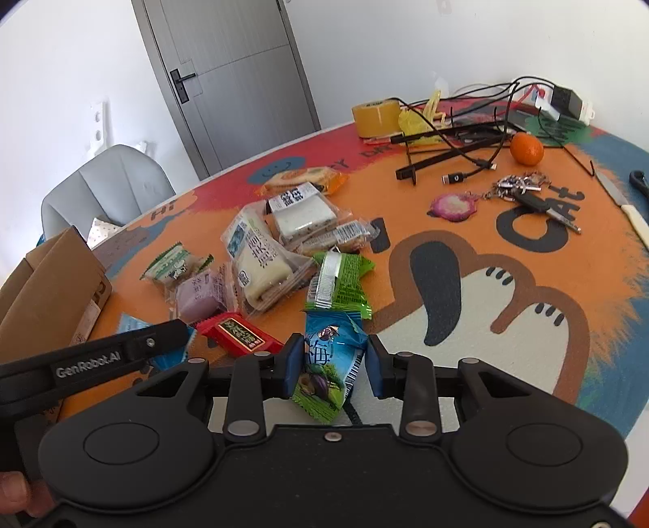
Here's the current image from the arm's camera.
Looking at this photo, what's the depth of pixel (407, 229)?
Around 9.9 inches.
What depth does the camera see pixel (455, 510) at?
Around 1.3 inches.
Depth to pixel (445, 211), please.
Around 10.1 inches.
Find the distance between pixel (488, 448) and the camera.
Around 1.8 inches.
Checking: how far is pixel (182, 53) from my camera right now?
Around 51.1 inches.
